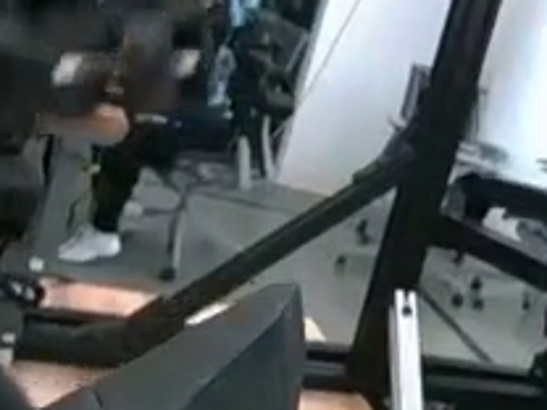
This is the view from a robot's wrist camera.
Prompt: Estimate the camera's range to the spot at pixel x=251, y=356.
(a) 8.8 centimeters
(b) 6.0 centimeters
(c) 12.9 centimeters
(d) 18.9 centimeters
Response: (a) 8.8 centimeters

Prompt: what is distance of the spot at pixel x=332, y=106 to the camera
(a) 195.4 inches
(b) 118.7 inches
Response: (a) 195.4 inches

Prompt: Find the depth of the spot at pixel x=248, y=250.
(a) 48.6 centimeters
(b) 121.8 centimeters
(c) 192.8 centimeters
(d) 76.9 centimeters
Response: (d) 76.9 centimeters

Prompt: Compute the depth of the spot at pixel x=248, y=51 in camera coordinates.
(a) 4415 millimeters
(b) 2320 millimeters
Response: (b) 2320 millimeters

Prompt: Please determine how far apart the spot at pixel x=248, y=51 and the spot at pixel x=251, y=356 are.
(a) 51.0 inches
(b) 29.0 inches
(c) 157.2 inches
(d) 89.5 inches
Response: (d) 89.5 inches

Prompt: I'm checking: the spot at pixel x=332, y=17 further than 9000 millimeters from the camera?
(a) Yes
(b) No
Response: (b) No

